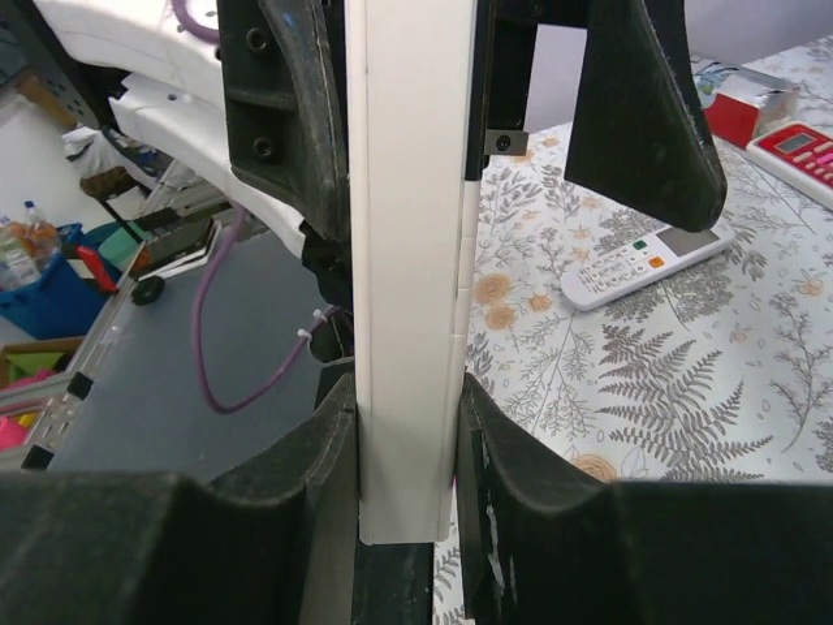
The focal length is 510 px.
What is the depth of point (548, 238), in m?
0.52
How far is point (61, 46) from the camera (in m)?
0.37
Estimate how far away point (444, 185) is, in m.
0.10
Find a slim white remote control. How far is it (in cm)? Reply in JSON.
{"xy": [667, 250], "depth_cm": 42.8}
